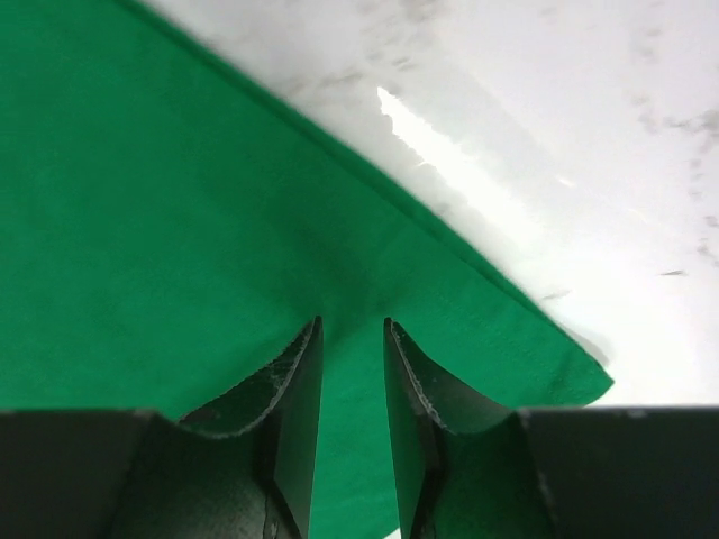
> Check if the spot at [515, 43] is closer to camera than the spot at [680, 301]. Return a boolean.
true
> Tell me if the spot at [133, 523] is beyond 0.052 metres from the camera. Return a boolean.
false
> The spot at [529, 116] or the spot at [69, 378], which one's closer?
the spot at [529, 116]
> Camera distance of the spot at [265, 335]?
roughly 0.159 metres
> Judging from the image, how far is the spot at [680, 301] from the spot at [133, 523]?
roughly 0.195 metres
